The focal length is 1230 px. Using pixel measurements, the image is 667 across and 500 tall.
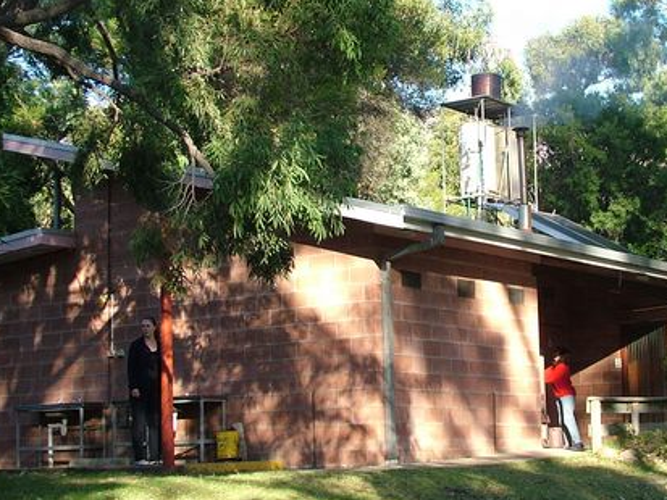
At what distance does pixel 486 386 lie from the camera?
55.7 ft

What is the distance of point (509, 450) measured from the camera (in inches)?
676

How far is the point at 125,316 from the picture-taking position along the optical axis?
18677 millimetres

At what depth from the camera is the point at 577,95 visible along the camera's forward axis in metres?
39.7

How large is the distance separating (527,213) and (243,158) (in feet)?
31.5

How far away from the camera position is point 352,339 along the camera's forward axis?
15.7 m

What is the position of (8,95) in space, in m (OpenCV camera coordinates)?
(-2.90, -1.38, 11.24)

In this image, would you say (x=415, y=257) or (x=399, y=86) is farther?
(x=399, y=86)

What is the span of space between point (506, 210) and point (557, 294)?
8.28ft

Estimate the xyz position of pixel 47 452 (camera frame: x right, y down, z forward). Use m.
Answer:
(-4.37, 3.11, 19.15)

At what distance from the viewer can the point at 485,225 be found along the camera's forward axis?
15.3 m

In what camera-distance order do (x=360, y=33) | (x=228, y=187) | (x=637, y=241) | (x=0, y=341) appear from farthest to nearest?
(x=637, y=241)
(x=0, y=341)
(x=360, y=33)
(x=228, y=187)

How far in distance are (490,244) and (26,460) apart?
870cm

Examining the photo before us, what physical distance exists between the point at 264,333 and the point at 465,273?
2.88 metres

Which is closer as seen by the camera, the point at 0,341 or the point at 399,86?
the point at 0,341

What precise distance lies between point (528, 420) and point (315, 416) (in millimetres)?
3503

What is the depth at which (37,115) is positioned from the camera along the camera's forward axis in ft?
92.2

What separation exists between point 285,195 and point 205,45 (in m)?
2.50

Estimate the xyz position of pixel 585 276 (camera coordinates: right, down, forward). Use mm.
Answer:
(4296, 455, 20706)

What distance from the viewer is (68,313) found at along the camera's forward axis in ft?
63.9

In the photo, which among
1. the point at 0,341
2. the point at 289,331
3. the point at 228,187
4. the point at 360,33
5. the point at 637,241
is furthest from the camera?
the point at 637,241

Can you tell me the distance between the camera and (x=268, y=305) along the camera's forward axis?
16.7m

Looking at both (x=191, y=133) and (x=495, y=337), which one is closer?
(x=191, y=133)
